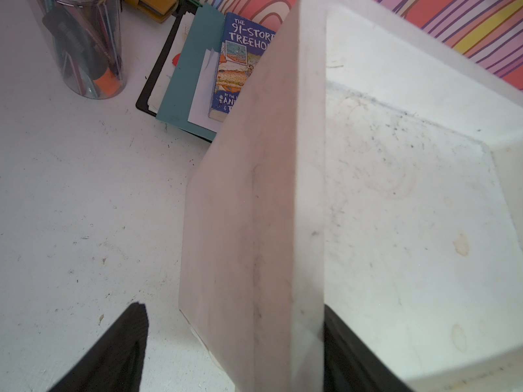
Q: Follow the gripper's pointing line: does it get within 4.7 centimeters of the blue book at (236,68)? (Y/N)
A: N.
Q: Along the approach vector, what's the offset from the TCP to the blue book at (236,68) in cm?
A: It's 34.9 centimeters.
